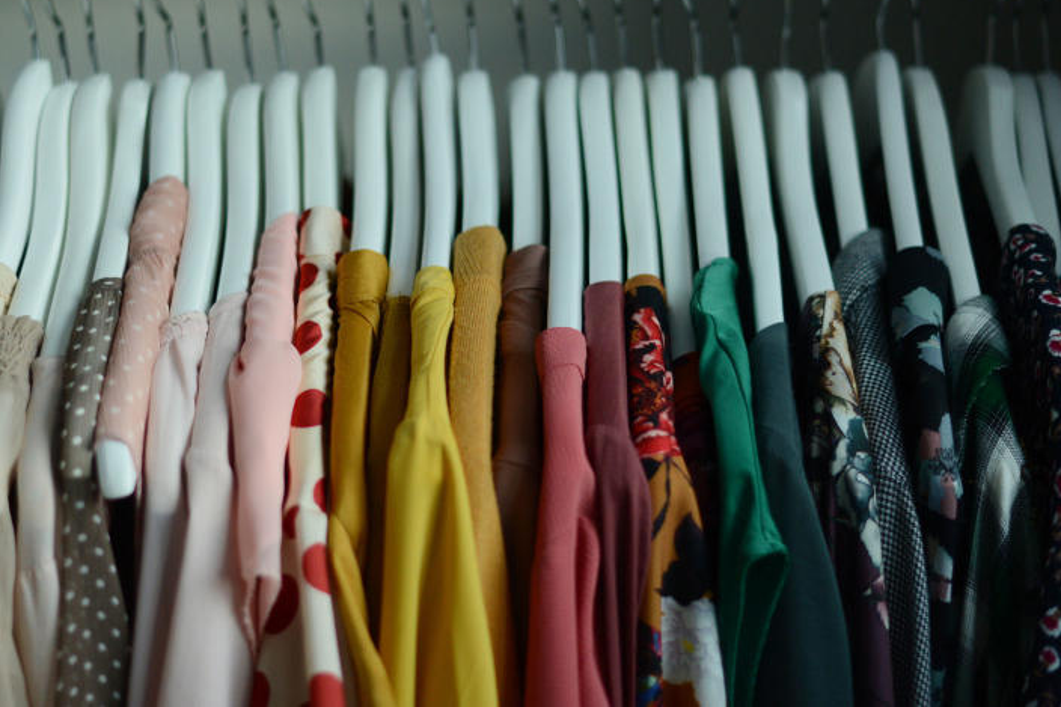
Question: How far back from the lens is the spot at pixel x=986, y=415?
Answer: 76.4 centimeters.

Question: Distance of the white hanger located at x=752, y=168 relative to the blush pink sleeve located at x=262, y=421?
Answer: 26.9 centimeters.

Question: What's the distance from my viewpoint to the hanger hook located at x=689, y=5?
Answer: 88.7 centimeters.

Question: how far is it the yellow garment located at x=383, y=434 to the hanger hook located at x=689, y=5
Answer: 28.2 centimeters.

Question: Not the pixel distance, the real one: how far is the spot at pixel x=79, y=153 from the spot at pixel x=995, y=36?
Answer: 57.4 centimeters.

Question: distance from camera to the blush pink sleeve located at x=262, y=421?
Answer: 74.5 centimeters.

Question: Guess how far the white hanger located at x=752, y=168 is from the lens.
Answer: 84.3 centimeters.

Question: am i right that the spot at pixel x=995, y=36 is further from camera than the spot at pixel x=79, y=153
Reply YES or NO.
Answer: YES.

